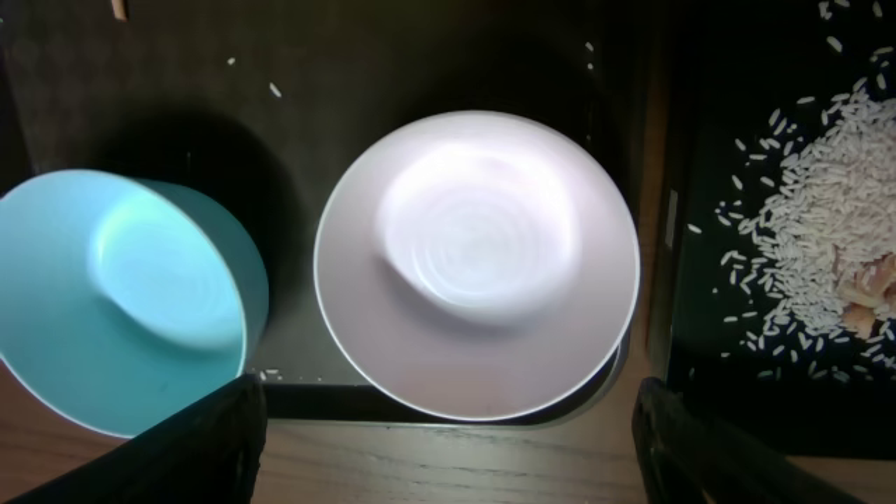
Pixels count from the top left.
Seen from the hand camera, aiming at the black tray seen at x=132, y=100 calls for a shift up.
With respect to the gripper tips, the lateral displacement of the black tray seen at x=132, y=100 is 14.5 centimeters left.
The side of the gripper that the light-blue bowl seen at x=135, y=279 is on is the left.
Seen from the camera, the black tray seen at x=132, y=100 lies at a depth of 20.9 centimeters.
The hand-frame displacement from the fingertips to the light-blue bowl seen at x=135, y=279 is 15.9 centimeters left, 3.9 centimeters down and 13.1 centimeters forward.
